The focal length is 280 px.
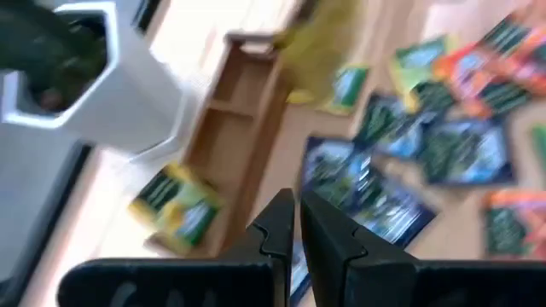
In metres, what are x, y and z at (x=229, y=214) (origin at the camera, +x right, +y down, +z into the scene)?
(-0.045, 0.057, 0.269)

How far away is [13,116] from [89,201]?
0.175 metres

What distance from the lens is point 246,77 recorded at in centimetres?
35.1

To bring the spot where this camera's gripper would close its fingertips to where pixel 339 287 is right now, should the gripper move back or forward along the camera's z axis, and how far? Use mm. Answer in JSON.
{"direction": "back", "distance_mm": 47}

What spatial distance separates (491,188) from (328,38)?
215 millimetres

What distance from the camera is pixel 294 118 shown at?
0.325 metres

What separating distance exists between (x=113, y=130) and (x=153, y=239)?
115mm

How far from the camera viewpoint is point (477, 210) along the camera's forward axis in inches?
9.50

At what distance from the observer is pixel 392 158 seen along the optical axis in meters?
0.276

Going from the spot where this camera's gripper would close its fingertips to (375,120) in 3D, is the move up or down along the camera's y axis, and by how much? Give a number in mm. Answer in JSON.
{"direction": "up", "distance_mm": 56}

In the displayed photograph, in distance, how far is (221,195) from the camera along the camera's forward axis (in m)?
0.300

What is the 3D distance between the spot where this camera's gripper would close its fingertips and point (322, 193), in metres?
0.182

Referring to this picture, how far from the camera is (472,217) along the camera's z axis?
0.241 metres

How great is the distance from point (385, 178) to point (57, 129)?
0.985ft

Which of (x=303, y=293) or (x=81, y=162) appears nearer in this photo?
(x=303, y=293)

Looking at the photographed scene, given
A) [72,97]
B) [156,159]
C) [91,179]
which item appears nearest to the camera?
[72,97]

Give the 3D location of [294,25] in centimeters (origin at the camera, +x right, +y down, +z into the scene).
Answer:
(2.1, -13.7, 28.8)

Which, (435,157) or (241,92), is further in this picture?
(241,92)

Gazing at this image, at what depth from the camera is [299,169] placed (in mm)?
306

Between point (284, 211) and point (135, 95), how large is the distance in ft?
0.791

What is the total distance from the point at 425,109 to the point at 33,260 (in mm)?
536

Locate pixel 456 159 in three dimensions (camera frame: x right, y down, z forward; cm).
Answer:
(16.8, 0.4, 25.3)

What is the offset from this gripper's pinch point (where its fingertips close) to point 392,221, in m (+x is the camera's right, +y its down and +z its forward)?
(0.101, 0.043, 0.150)

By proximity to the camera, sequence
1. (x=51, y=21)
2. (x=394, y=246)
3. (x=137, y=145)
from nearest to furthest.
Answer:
(x=394, y=246) → (x=51, y=21) → (x=137, y=145)

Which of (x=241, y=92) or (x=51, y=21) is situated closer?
(x=51, y=21)

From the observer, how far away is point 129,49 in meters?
0.255

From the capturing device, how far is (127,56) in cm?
25.0
